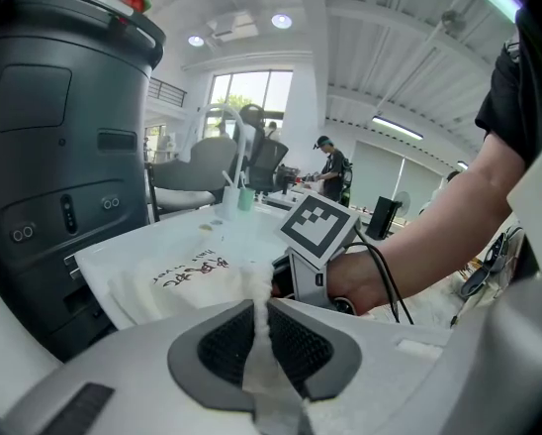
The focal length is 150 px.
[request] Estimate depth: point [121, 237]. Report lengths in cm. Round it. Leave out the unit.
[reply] 23
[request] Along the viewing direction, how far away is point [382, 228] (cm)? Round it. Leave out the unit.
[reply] 350
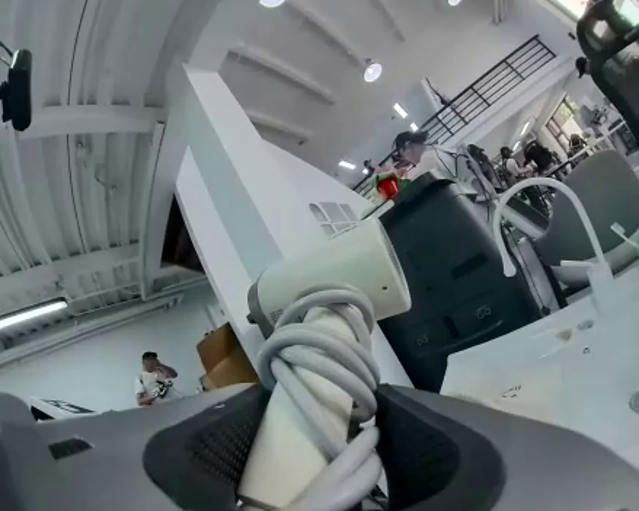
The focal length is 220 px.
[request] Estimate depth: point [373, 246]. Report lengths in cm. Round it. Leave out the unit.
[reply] 12
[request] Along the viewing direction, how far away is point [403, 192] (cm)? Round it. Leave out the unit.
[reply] 67
